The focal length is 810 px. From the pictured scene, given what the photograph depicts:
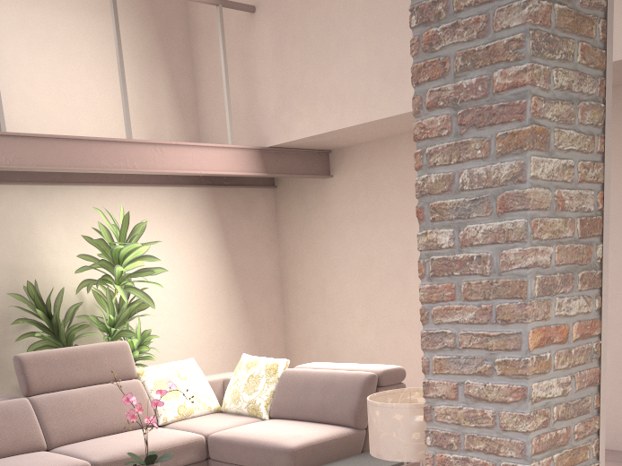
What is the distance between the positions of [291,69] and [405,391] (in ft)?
12.3

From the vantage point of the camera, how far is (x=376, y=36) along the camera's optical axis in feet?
19.2

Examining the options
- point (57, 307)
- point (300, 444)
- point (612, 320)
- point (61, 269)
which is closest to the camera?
point (300, 444)

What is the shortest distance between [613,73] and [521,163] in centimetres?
292

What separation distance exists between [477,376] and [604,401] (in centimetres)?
49

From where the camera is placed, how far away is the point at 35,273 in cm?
598

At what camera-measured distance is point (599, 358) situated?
2626 mm

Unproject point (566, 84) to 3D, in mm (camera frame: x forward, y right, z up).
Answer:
(2500, 712, 392)

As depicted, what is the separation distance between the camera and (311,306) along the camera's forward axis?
732 centimetres

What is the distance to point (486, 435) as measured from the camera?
243 cm

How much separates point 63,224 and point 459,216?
4290mm

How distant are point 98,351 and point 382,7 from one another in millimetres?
2835

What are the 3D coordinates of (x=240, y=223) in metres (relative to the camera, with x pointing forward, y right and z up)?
(7.33, -0.61, 0.07)

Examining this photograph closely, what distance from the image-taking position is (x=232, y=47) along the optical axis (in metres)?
6.90

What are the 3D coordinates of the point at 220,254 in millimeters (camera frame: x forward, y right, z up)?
(7147, -769, -186)

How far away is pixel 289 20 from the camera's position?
6439mm

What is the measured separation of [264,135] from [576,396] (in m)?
4.47

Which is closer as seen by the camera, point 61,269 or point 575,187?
point 575,187

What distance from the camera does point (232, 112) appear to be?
273 inches

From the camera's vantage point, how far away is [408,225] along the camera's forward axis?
6.53 m

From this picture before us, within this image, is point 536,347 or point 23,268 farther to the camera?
point 23,268

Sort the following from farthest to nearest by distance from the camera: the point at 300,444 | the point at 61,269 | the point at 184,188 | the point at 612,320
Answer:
the point at 184,188
the point at 61,269
the point at 612,320
the point at 300,444

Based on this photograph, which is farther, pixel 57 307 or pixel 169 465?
pixel 57 307
